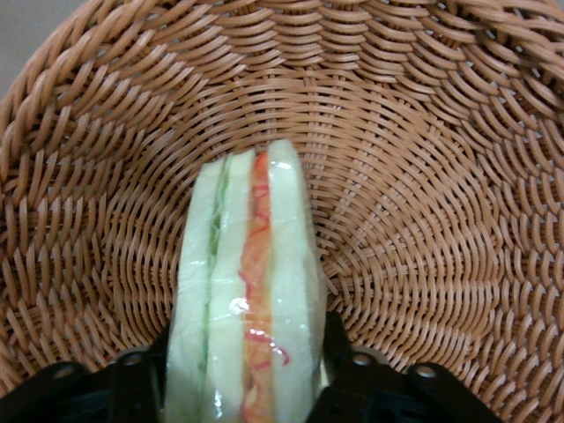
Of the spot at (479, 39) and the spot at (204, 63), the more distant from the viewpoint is the spot at (204, 63).
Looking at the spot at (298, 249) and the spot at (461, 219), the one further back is the spot at (461, 219).
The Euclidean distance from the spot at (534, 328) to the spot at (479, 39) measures 13.8 centimetres.
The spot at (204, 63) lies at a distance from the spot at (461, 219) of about 14.5 centimetres.
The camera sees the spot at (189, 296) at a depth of 12.3 centimetres.
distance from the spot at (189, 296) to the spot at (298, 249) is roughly 4.3 centimetres
